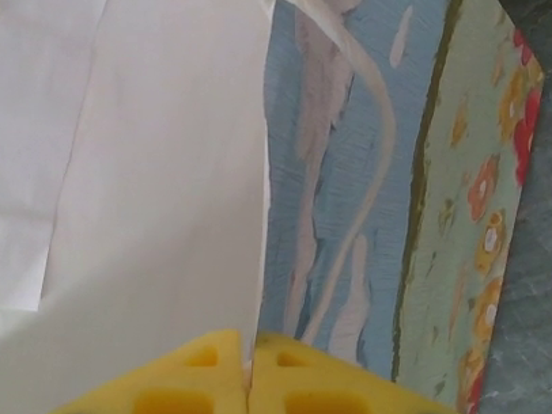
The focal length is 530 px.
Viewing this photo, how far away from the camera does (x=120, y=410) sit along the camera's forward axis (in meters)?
0.067

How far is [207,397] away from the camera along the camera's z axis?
0.072 m

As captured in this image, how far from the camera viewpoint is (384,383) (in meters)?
0.075

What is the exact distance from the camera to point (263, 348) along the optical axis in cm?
8.5

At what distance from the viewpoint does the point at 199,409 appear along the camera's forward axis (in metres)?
0.073

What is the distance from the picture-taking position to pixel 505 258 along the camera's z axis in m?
0.305

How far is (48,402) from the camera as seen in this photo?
239mm
